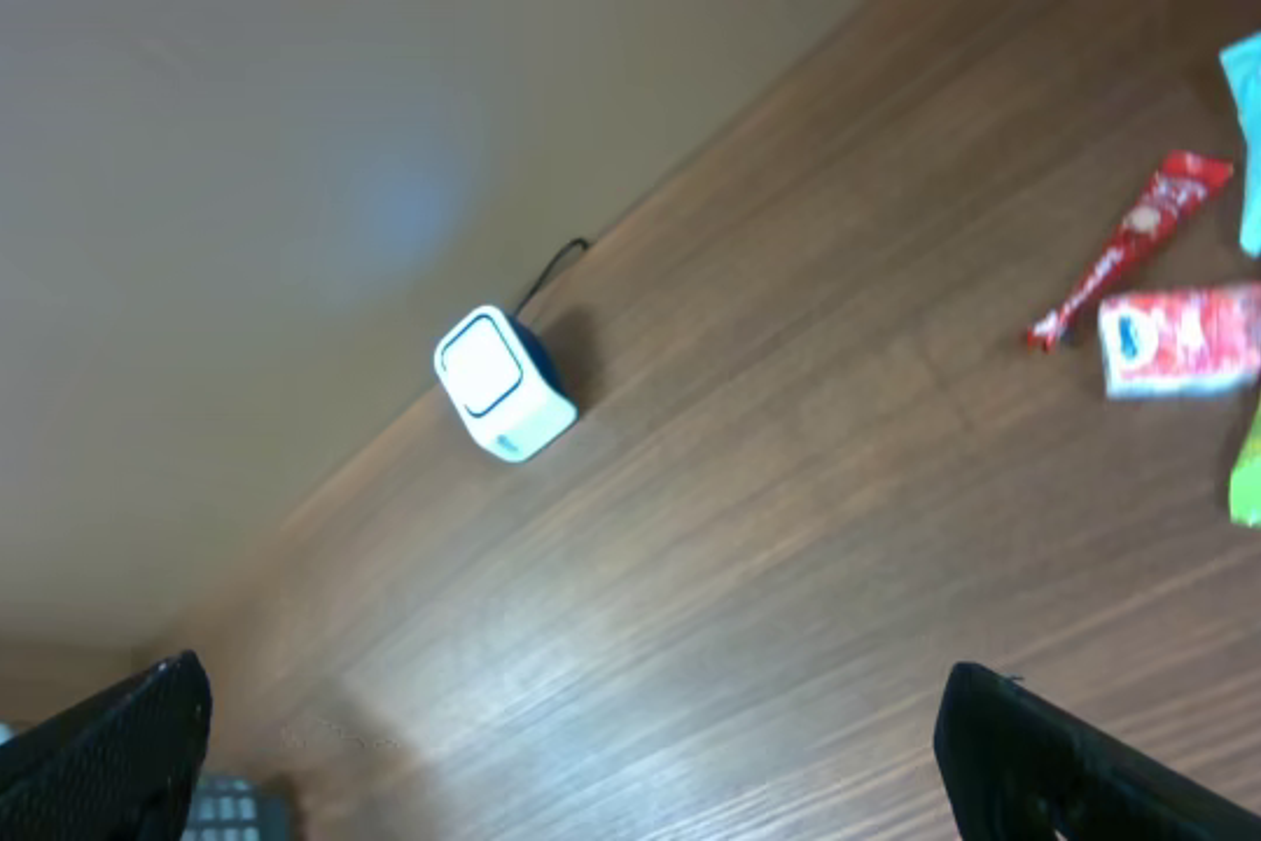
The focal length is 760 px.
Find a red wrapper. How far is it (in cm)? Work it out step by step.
Location: (1189, 176)
Opposite edges: (1027, 338), (1206, 159)
Apparent size = √((1206 − 1027)² + (338 − 159)²) = 253 px
Real size ≈ 15.2 cm
Distance from the camera = focal length × real size ÷ apparent size = 760 × 15.2 ÷ 253 = 45.7 cm
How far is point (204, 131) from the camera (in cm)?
57.3
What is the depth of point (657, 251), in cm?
72.1
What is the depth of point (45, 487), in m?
0.80
